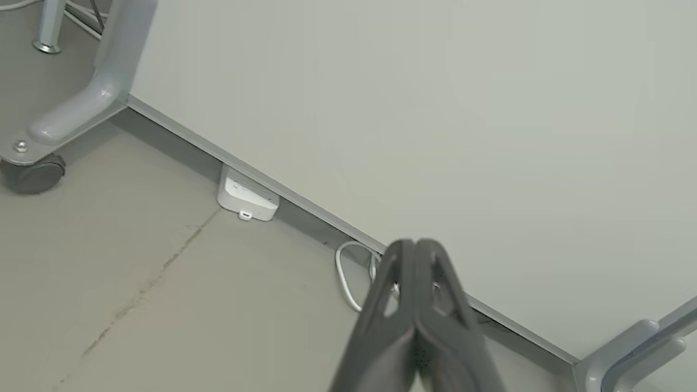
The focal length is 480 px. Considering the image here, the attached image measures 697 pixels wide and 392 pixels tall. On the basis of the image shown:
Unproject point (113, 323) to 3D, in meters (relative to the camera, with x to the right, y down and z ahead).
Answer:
(-0.269, 0.149, 0.589)

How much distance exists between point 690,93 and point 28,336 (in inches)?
32.89

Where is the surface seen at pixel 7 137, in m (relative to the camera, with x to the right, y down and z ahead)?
(-0.401, -0.069, 0.628)

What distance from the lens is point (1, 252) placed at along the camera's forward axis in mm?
591

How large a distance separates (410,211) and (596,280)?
34.5 cm

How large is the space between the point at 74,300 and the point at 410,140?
464 millimetres

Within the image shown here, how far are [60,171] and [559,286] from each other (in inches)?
30.02

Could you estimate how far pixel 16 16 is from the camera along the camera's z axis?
0.895 meters

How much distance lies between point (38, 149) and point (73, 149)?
109 millimetres

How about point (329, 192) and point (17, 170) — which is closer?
point (17, 170)

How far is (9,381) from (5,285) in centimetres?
11.4

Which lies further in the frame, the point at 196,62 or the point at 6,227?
the point at 196,62

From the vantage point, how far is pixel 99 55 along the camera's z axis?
28.92 inches

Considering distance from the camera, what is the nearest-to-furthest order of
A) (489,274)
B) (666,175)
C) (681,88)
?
(681,88)
(666,175)
(489,274)

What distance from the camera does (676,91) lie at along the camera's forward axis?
56.9 centimetres

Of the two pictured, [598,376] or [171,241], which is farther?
[598,376]

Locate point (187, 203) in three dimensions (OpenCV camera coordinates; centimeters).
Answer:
(-24.1, 1.2, 77.7)

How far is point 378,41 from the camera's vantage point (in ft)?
2.084

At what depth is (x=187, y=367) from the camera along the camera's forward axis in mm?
592

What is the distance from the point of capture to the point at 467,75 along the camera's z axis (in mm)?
628

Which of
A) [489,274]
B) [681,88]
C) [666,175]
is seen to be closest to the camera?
[681,88]

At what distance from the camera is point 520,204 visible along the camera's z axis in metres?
0.708

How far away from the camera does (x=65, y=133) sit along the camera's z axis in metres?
0.666
